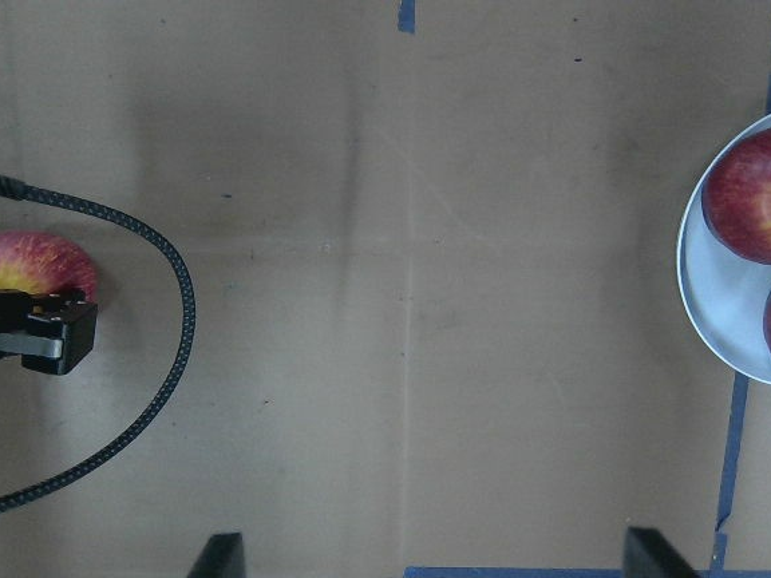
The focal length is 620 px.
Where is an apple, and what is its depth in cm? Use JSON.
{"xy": [758, 186], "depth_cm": 33.7}
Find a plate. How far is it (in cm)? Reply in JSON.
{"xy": [724, 288], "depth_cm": 41.1}
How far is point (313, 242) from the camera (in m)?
0.412
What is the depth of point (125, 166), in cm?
40.3
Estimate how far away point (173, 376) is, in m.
0.424
